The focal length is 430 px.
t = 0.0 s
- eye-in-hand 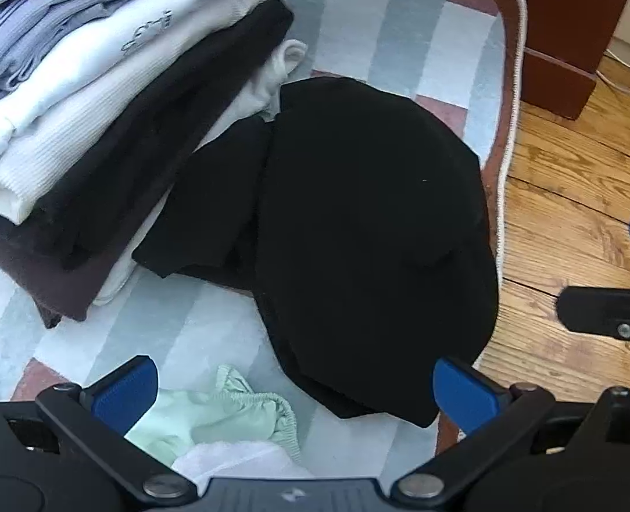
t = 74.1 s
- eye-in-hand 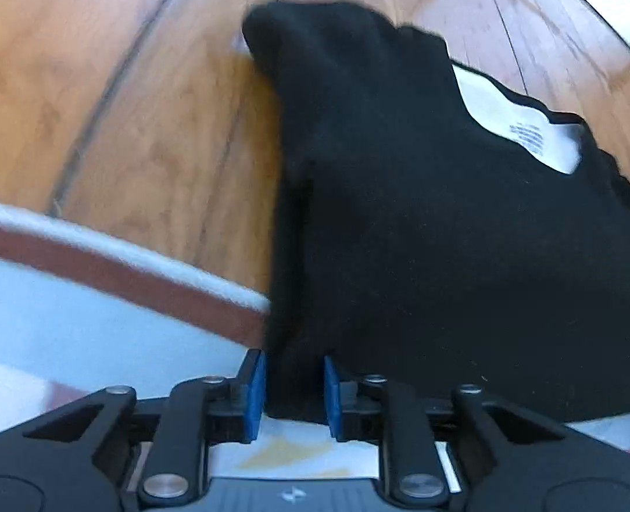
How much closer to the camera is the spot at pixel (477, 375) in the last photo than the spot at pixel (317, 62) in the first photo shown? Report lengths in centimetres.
25.4
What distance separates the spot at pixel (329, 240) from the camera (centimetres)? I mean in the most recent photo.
19.3
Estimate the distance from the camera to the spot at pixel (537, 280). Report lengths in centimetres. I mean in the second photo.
23.4
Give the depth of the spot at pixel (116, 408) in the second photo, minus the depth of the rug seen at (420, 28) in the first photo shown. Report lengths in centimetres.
-33.4
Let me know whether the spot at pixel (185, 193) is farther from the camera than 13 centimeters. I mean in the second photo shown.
yep
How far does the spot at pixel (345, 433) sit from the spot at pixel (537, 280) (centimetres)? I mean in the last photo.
18.1
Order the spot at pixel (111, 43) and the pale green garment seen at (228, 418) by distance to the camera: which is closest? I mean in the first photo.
spot at pixel (111, 43)
